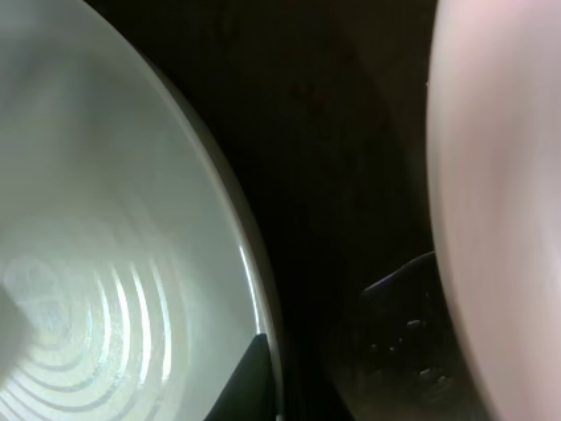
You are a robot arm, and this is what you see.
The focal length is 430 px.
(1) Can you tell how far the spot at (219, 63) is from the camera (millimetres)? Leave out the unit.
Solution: 99
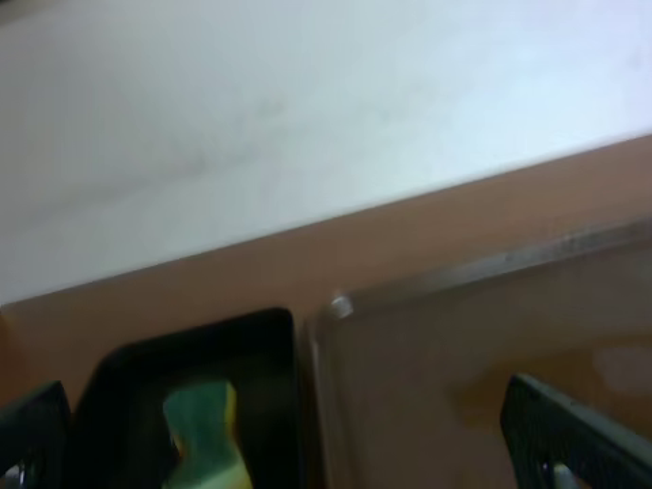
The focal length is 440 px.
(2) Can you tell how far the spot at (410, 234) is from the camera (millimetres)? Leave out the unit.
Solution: 547
